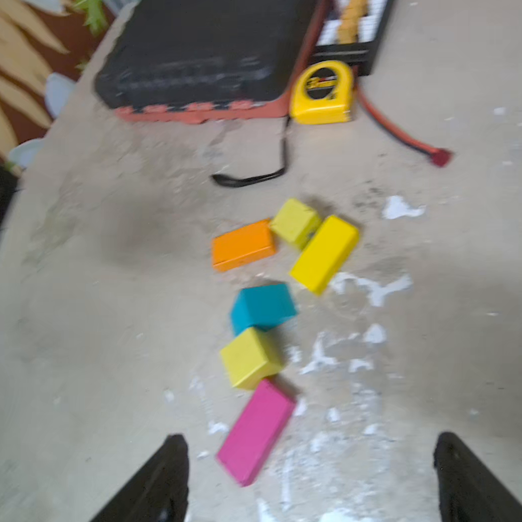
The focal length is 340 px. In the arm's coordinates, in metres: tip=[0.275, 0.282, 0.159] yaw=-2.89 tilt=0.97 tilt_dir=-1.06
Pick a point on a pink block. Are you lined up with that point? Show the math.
Pink block: pixel (244, 452)
Where the gripper would land if lowered straight down: (385, 446)
Gap right in the image ≈ -0.094 m
Gap up in the image ≈ -0.003 m
Image right, in the arm's axes = (cos(yaw), sin(yaw)) = (cos(-2.89), sin(-2.89)) = (-0.969, -0.249)
Image up, in the arm's axes = (-sin(yaw), cos(yaw)) = (0.249, -0.969)
Move = gap right × image right + gap up × image up = -0.094 × (-0.969, -0.249) + (-0.003) × (0.249, -0.969) = (0.090, 0.026) m
Goal = tip + move = (0.275, 0.282) + (0.090, 0.026) = (0.365, 0.308) m
Distance to move = √(0.090² + 0.026²) = 0.094 m
Lined up (within 0.02 m)? 0.094 ≥ 0.02, so no
